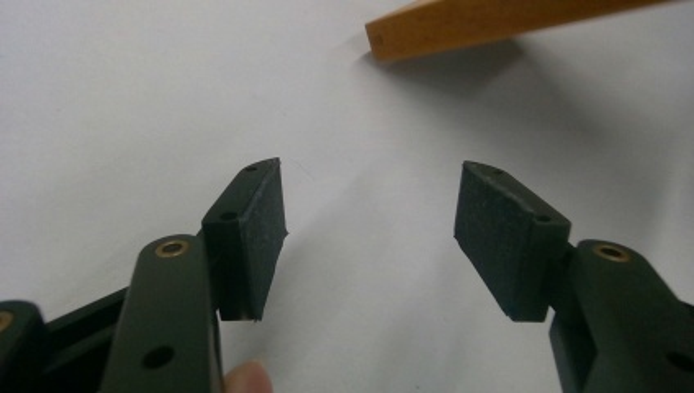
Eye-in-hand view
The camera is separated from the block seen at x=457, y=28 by 15.7 centimeters.
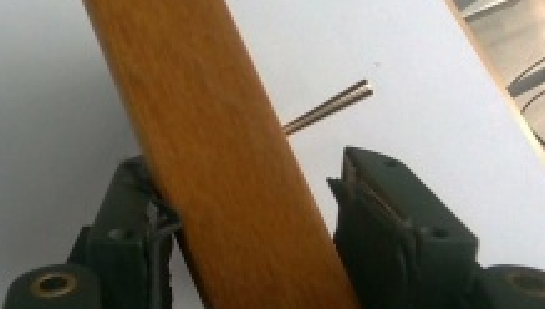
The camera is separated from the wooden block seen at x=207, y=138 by 8.9 centimeters.
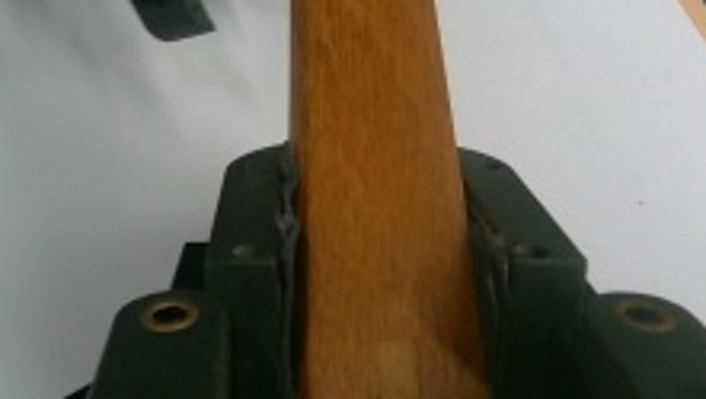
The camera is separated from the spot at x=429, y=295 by 8.6 centimeters.
